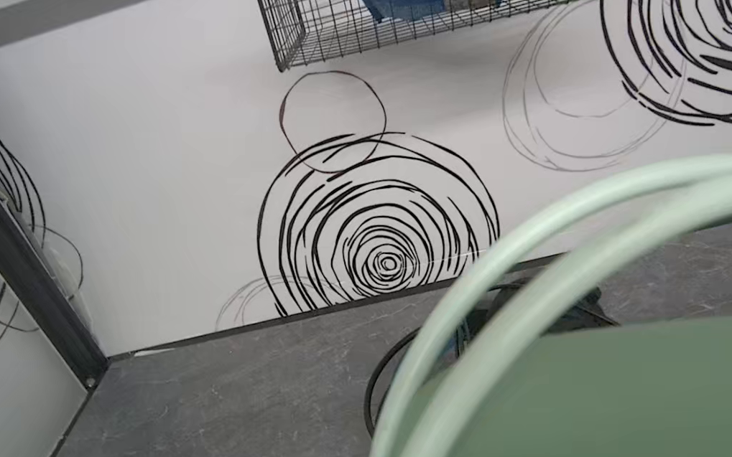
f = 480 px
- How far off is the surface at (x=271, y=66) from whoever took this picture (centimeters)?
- Estimated at 53.4 centimeters.
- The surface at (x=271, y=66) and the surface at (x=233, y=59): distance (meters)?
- 0.041 meters
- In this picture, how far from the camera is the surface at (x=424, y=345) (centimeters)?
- Roughly 9.2 centimeters from the viewpoint.
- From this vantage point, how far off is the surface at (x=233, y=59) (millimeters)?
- 531 millimeters, roughly.
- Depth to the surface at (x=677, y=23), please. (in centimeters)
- I'd estimate 49.9 centimeters.
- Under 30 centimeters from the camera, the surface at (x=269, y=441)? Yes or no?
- No.
